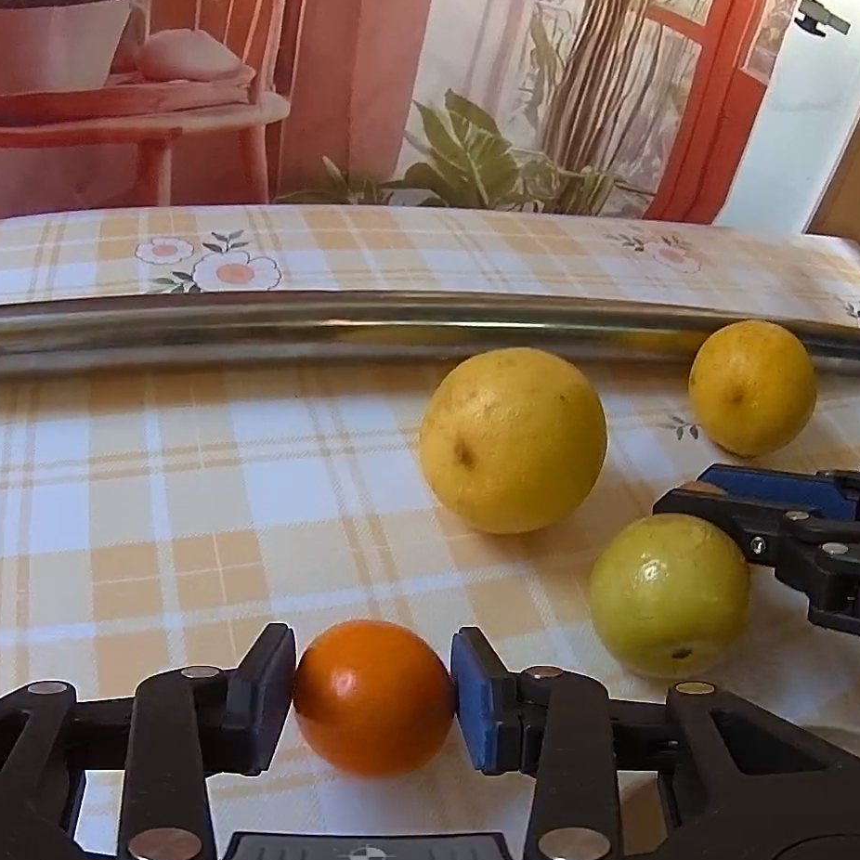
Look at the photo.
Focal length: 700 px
### From the camera's view, the space between the lemon at (513, 437) and the orange at (373, 697) lies on which side of the orange at (373, 697), left or right?
right

### A person faces the camera. To push the lemon at (513, 437) toward the orange at (373, 697), which way should they slide it, their right or left?
right

### If a horizontal line swept down the image from its top edge, which would it touch first, the orange at (373, 697) or the lemon at (513, 437)?
the lemon

